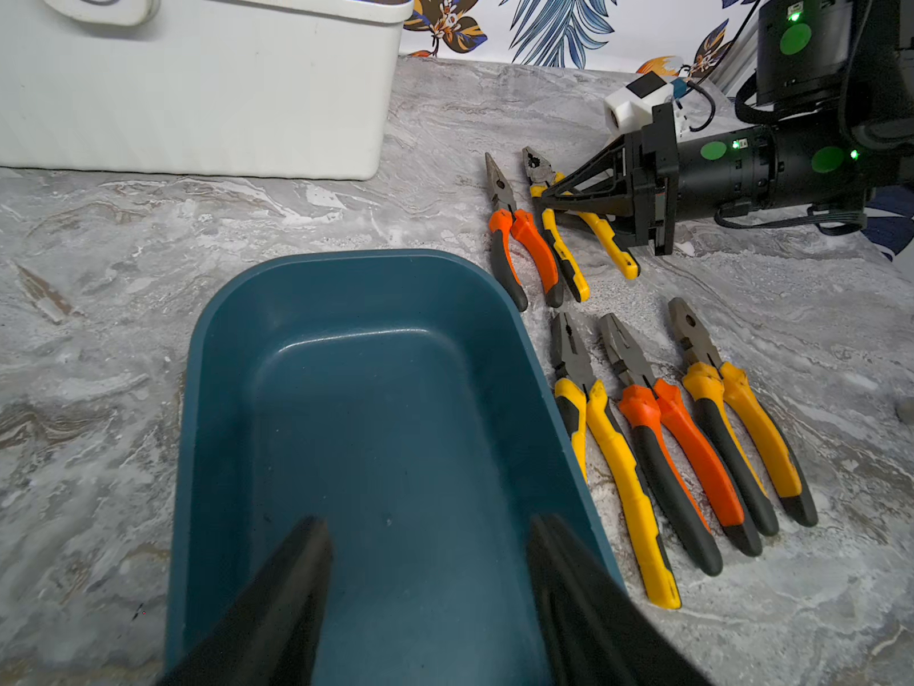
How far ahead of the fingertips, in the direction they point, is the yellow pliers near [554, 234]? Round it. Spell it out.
twenty-seven centimetres

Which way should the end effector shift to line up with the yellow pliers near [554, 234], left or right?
right

